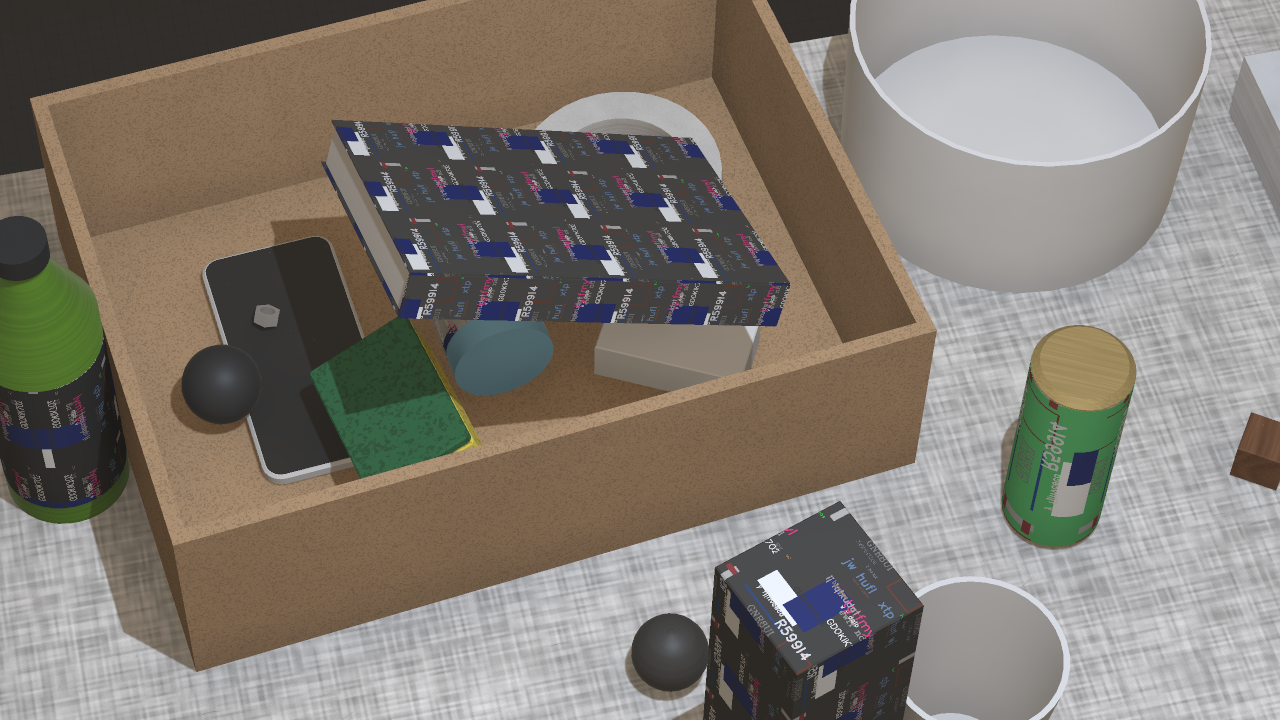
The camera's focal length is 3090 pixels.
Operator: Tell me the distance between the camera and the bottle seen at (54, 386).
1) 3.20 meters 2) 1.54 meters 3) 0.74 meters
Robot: 2)
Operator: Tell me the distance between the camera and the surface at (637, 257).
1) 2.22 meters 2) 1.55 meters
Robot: 2)
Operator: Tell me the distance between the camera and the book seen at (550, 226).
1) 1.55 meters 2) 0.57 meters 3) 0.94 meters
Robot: 1)
